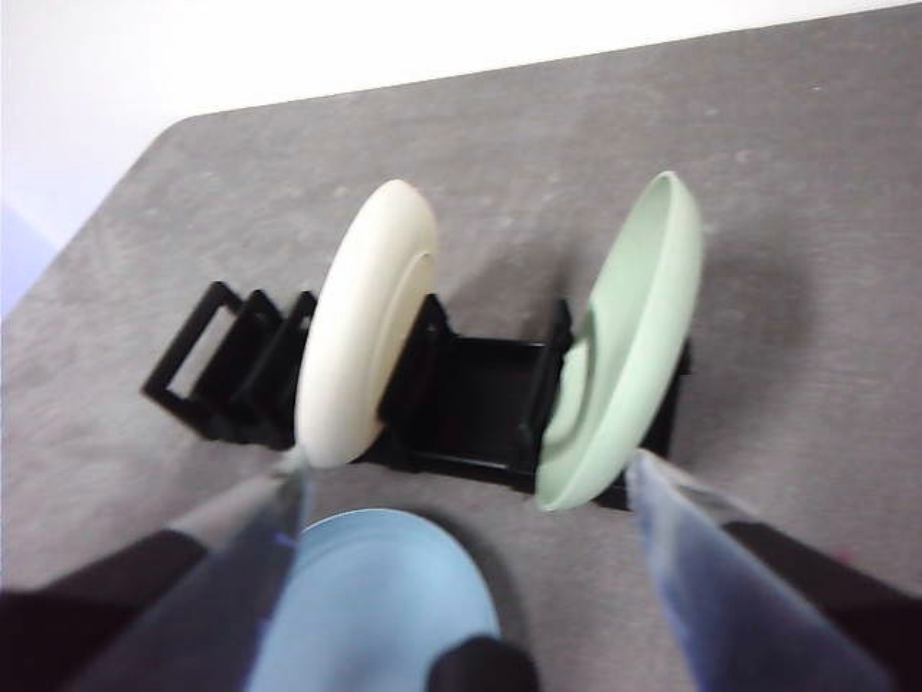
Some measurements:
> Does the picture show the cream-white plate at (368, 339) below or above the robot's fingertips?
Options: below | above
above
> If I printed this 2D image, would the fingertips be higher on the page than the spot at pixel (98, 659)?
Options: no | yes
yes
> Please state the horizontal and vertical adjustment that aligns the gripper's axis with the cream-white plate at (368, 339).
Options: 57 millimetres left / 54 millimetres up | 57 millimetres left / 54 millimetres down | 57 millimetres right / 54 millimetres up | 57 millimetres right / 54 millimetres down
57 millimetres left / 54 millimetres down
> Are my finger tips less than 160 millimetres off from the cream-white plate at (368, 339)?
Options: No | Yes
No
